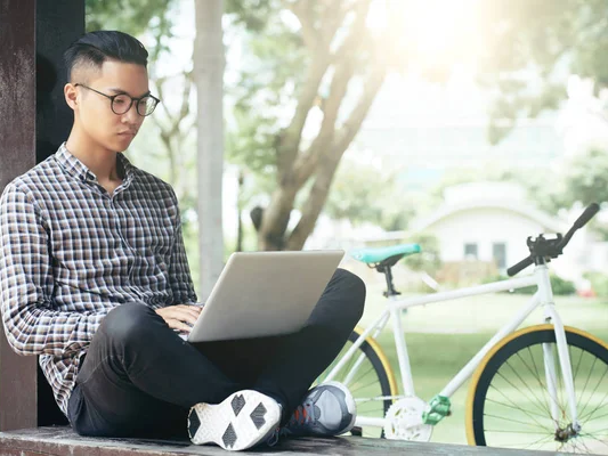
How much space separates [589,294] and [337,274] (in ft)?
79.9

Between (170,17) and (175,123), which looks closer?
(170,17)

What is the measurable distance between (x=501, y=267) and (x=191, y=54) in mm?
32908

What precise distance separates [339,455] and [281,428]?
0.24 meters

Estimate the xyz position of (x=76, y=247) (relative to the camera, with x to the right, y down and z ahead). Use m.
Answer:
(-0.58, 0.05, 2.57)

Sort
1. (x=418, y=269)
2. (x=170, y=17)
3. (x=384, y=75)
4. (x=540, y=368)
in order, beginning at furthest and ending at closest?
1. (x=418, y=269)
2. (x=170, y=17)
3. (x=384, y=75)
4. (x=540, y=368)

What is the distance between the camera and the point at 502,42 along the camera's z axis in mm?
12337

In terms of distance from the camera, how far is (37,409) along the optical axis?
2.78m

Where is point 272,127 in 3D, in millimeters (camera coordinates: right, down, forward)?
(-411, -1298, 12945)

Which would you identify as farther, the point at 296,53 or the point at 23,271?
the point at 296,53

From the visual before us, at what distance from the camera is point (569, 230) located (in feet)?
11.6

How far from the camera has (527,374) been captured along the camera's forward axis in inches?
348

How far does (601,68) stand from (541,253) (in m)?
12.3

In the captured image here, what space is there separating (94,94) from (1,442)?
0.91m

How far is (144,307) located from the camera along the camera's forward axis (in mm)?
2215

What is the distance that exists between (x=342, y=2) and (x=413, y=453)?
10023 mm

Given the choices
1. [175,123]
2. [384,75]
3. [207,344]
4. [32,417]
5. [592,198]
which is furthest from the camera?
[592,198]

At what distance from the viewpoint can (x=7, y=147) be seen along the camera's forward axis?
2912 mm

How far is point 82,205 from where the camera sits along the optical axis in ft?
8.60

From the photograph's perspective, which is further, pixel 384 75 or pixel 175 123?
pixel 175 123

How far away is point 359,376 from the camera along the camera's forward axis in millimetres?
4199

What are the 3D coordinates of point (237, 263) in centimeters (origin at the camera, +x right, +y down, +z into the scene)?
(-14, 8, 220)

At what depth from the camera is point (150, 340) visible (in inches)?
85.7
